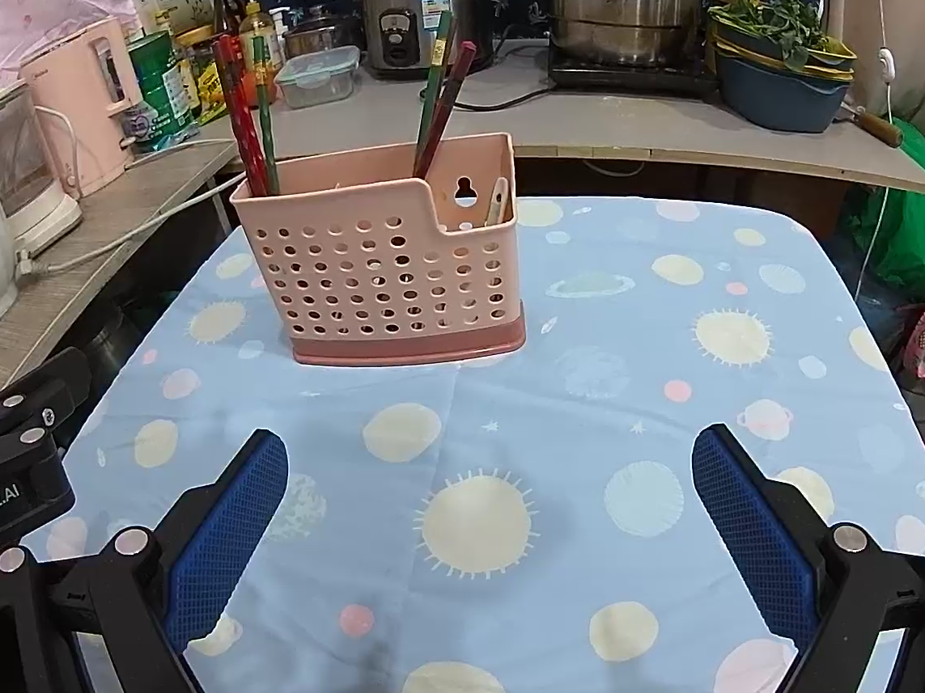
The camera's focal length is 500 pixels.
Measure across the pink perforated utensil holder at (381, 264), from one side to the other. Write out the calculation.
Actual size ≈ 15.9 cm
Edge pixels: (369, 148), (393, 364)
Apparent size = √((393 - 369)² + (364 - 148)²) = 217 px
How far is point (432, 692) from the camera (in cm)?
18.9
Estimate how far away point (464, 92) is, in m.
0.77
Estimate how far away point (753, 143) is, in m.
0.59
